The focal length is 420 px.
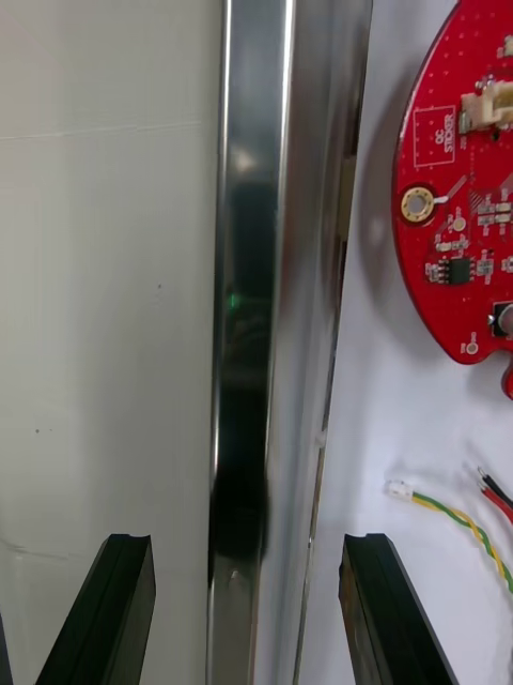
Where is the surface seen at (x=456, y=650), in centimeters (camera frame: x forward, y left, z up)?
(12.1, -6.1, -9.0)

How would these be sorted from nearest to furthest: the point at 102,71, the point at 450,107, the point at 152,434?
the point at 450,107, the point at 102,71, the point at 152,434

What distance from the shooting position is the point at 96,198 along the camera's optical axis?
101 mm

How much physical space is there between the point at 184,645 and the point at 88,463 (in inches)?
2.91

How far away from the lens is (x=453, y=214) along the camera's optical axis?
77 millimetres

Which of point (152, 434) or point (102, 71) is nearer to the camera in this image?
point (102, 71)

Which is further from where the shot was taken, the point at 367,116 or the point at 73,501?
the point at 73,501

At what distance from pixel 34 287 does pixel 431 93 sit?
0.328ft

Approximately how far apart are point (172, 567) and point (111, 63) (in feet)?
0.454

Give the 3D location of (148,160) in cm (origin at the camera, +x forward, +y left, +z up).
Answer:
(9.7, 2.3, 4.2)

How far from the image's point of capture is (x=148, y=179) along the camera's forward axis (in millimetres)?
98

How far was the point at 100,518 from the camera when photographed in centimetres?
13.1

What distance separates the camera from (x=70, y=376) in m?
0.117

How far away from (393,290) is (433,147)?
0.103ft

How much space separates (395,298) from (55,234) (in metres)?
0.085

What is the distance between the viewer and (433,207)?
0.252 ft

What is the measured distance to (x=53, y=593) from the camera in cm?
14.5

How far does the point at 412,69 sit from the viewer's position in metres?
0.083

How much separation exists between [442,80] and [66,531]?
154 millimetres

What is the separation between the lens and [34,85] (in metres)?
0.096

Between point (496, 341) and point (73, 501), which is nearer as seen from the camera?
point (496, 341)

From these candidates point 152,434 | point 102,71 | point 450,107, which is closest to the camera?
point 450,107

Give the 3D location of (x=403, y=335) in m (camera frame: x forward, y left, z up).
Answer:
(0.098, -0.036, 0.002)
